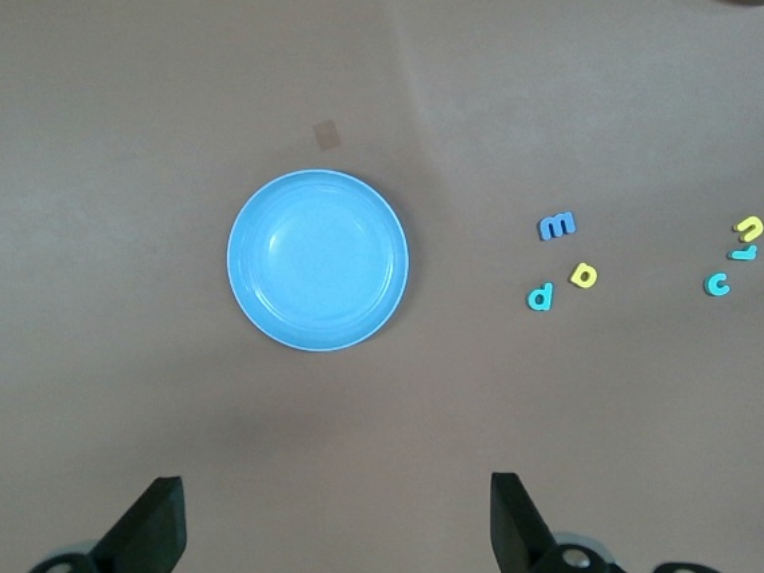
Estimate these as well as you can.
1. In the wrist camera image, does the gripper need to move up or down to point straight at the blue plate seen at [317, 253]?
up
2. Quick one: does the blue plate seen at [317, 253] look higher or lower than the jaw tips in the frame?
higher
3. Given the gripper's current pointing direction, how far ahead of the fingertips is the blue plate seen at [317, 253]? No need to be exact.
42 cm
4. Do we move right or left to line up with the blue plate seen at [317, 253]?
left
